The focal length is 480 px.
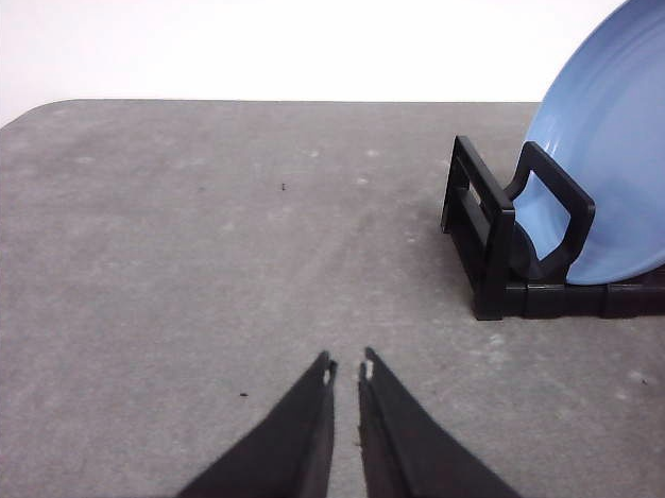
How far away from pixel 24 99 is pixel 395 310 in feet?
2.19

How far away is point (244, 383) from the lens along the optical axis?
0.26m

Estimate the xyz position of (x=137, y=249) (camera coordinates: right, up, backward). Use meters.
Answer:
(-0.149, 0.000, -0.375)

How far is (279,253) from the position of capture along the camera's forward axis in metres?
0.37

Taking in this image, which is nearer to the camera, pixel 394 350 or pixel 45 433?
pixel 45 433

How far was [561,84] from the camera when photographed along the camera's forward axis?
15.02 inches

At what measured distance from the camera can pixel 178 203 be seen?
1.437 ft

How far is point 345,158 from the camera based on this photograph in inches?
20.84

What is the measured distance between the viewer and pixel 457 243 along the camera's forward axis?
0.38 meters

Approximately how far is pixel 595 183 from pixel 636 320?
10.2 centimetres

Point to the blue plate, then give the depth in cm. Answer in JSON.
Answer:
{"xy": [615, 167], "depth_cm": 33.7}

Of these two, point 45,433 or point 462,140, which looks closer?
point 45,433

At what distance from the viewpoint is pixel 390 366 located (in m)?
0.27

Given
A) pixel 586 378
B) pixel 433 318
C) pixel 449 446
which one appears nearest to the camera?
pixel 449 446

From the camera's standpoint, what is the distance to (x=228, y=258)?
0.36 metres

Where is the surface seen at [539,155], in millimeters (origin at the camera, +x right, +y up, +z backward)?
(147, 66, -340)

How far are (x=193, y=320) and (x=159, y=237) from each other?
0.362 ft

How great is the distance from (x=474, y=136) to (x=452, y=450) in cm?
56.2
